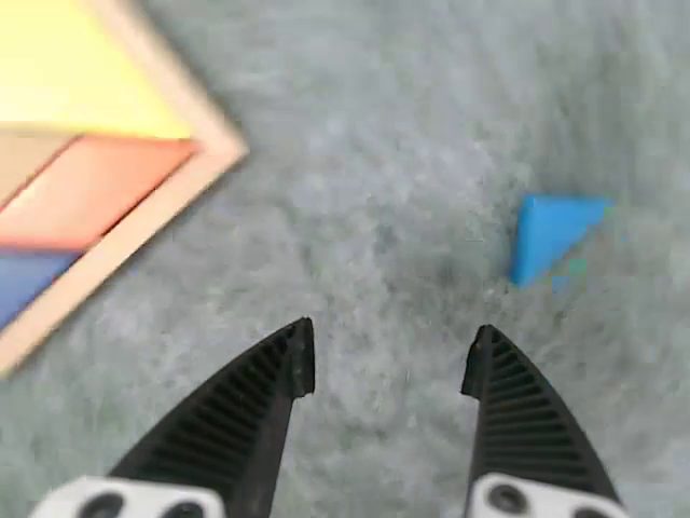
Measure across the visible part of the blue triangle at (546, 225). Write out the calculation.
Physical size ≈ 2.5 cm
Opposite edges: (524, 202), (568, 249)
Size in the image = √((568 − 524)² + (249 − 202)²) = 64 px
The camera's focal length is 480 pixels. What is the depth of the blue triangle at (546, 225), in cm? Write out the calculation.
Distance = focal length × physical size / size in the image = 480 × 2.5 / 64 = 18.8 cm
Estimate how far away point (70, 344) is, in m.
0.18
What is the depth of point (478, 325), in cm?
20.0
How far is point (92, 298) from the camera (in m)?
0.17
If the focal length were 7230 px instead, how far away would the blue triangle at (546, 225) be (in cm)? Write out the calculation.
Distance = focal length × physical size / size in the image = 7230 × 2.5 / 64 = 282.4 cm
